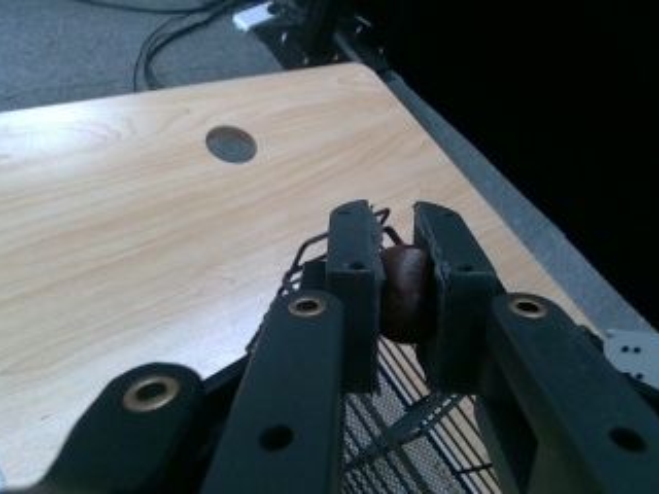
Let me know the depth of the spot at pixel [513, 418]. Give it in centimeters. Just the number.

7.4

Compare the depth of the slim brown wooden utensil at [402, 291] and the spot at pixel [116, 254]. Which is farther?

spot at pixel [116, 254]

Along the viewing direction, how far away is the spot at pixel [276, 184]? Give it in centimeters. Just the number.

43.9

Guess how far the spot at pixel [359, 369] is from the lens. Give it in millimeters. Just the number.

87

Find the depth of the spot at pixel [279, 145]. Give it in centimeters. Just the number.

46.9

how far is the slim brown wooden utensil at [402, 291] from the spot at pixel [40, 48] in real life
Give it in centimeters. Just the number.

154.4

